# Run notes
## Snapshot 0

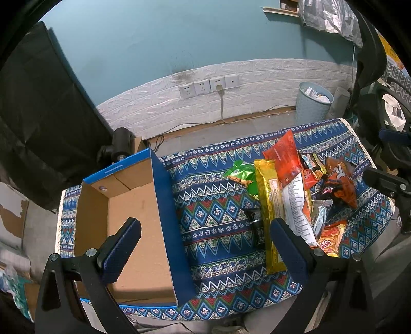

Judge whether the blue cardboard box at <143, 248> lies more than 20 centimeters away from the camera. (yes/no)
Yes
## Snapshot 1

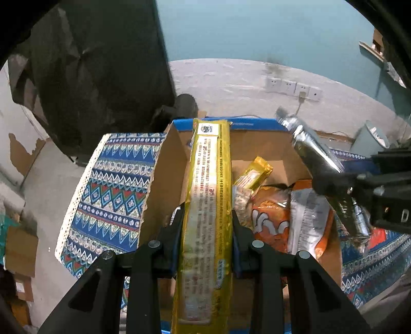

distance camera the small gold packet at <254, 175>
27.8 centimeters
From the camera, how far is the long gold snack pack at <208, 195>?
9.9 centimeters
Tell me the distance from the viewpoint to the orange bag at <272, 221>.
19.3 centimeters
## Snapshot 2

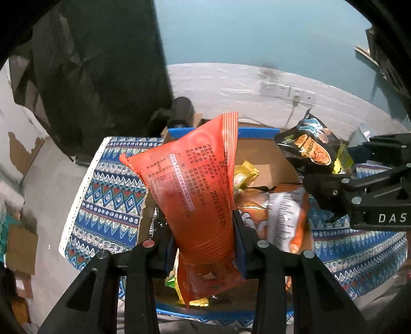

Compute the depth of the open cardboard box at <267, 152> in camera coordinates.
32.4 centimeters
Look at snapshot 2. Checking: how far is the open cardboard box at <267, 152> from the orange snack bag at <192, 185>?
27.9 centimeters
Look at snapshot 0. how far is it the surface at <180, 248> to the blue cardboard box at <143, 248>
11.2 centimeters
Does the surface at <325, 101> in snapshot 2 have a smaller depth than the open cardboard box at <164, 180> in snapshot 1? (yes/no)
No
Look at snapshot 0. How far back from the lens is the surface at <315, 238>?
19.2 centimeters
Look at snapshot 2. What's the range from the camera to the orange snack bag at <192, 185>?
9.2 centimeters
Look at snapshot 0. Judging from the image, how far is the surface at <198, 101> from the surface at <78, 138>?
69.3 centimeters
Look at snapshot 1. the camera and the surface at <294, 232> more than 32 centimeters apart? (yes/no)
No
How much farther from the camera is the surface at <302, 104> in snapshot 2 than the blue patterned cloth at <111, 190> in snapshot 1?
40.4 centimeters
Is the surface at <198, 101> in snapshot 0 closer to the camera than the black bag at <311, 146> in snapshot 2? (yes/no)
No
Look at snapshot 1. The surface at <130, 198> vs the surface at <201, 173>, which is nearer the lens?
The surface at <201, 173>
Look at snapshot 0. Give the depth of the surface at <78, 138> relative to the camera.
57.8 centimeters
